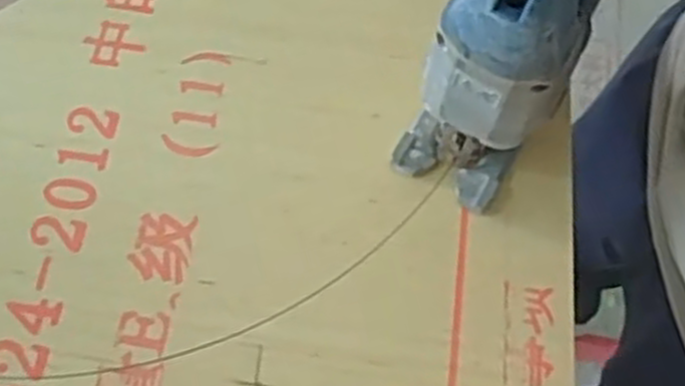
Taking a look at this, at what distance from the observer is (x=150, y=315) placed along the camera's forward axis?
482 mm

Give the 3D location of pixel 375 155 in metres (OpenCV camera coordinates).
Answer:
(0.021, -0.025, 0.529)

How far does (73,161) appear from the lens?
51.1cm

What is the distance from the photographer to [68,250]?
1.614 feet

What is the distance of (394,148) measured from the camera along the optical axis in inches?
20.22

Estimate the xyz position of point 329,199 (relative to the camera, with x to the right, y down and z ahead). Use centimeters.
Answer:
(-0.9, 0.3, 51.3)

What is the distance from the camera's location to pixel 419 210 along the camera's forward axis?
1.675 ft

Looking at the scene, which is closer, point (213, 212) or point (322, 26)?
point (213, 212)

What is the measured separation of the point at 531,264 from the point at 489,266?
0.99 inches

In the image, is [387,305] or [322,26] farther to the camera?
[322,26]

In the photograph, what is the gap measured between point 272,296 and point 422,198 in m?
0.113

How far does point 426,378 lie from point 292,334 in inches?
3.20

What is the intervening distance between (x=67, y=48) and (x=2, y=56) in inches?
1.75

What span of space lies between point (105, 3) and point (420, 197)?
0.261 metres

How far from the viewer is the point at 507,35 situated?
14.26 inches

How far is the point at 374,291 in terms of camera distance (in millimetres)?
495

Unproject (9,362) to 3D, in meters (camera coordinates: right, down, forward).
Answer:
(-0.194, 0.098, 0.467)

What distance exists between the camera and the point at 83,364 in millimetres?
469

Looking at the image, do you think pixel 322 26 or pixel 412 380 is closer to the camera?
pixel 412 380

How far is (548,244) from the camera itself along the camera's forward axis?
0.507m
